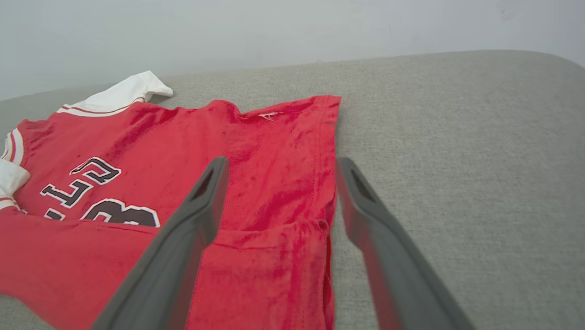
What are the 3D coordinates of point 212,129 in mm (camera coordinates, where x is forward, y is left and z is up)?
(264, 80, 35)

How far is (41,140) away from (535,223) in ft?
1.664

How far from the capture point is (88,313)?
0.170m

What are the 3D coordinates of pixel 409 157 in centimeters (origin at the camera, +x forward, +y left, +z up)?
(23.1, -9.9, 0.6)

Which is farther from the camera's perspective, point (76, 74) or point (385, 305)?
point (76, 74)

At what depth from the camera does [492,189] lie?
0.669ft

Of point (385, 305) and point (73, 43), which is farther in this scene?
point (73, 43)

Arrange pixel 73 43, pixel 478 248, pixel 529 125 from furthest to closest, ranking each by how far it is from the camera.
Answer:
pixel 73 43 > pixel 529 125 > pixel 478 248

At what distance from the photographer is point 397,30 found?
0.531 m

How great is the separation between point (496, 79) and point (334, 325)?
0.315 meters

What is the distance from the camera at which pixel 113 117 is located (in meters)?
0.326

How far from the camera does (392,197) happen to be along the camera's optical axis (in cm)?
20.7

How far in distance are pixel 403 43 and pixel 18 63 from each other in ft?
3.250

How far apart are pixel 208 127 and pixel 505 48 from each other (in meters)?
0.613

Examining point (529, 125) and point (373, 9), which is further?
point (373, 9)

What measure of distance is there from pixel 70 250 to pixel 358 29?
0.570 m

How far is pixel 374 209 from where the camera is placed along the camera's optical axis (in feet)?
0.266

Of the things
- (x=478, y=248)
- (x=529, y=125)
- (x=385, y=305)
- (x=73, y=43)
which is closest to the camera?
(x=385, y=305)

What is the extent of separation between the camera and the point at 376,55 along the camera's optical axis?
1.873 feet

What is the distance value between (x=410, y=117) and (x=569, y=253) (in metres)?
0.153

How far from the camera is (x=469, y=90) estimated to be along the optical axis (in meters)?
0.291

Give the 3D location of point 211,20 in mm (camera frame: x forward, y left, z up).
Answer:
(542, 172, 305)

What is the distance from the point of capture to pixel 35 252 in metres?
0.202
